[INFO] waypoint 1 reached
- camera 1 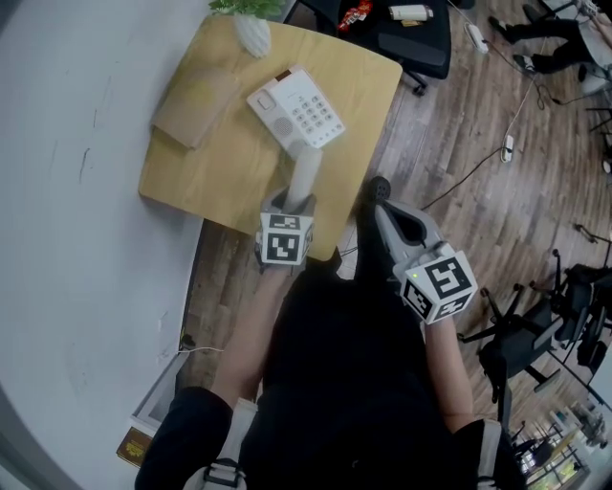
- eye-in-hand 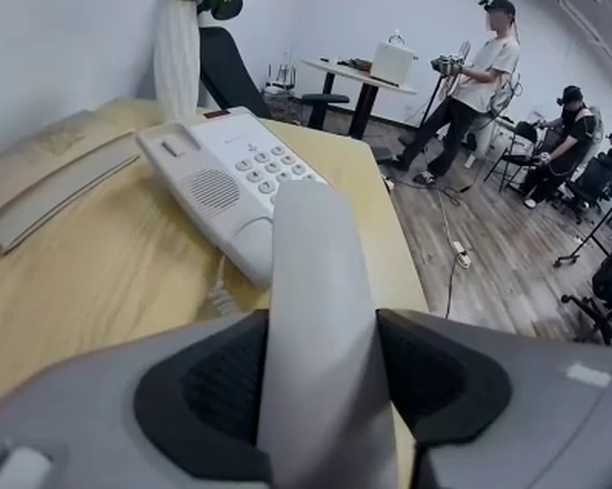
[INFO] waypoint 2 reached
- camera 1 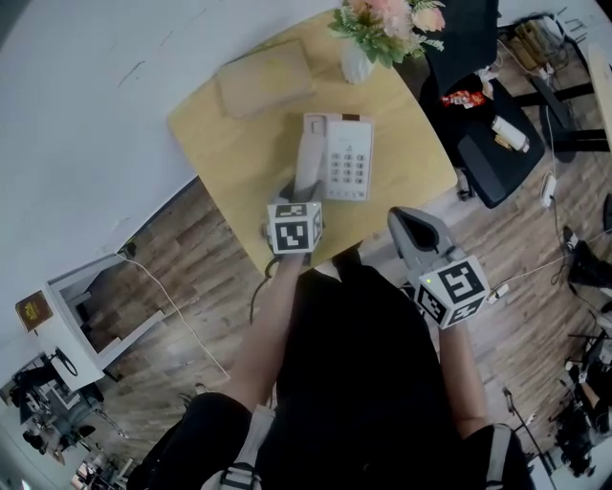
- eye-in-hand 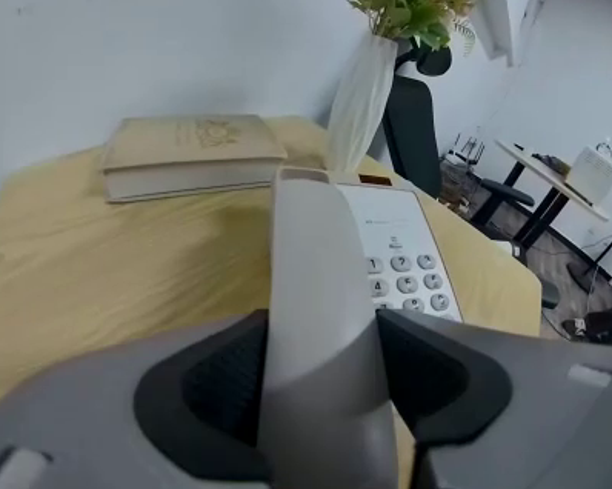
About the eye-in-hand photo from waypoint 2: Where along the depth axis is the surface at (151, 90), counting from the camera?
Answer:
0.28 meters
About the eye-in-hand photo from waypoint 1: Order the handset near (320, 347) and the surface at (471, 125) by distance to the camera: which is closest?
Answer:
the handset near (320, 347)
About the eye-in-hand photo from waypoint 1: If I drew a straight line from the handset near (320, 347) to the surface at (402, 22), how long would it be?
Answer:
3.57 meters
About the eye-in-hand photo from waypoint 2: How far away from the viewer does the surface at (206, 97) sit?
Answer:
0.35 meters
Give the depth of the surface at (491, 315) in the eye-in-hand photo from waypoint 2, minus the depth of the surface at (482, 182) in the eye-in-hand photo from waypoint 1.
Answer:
-2.08 meters
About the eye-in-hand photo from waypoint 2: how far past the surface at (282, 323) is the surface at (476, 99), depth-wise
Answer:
1.49 meters
